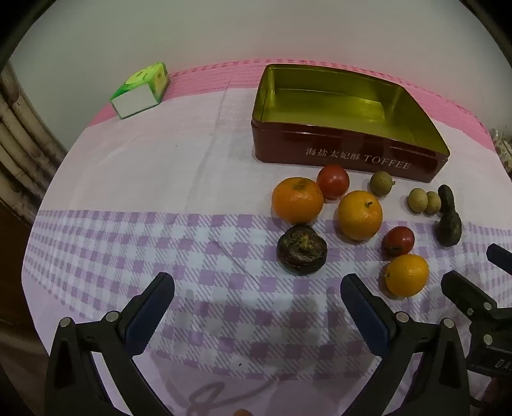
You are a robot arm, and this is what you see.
For a two-finger grasp, how wide is the large orange located at 297,198?
[A] 1.0cm
[B] 7.7cm
[C] 3.9cm
[D] 2.0cm
Answer: C
Please report the distance between the lens and the red tomato located at 399,242.
[A] 8.3cm
[B] 12.8cm
Answer: B
